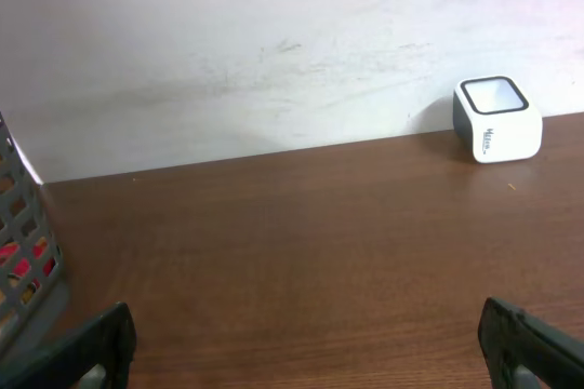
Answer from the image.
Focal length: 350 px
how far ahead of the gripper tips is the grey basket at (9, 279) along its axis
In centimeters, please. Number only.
16.5

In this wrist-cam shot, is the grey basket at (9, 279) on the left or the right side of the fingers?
left

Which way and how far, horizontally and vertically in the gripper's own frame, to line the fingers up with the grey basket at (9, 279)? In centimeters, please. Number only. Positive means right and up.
-25.8, -12.4

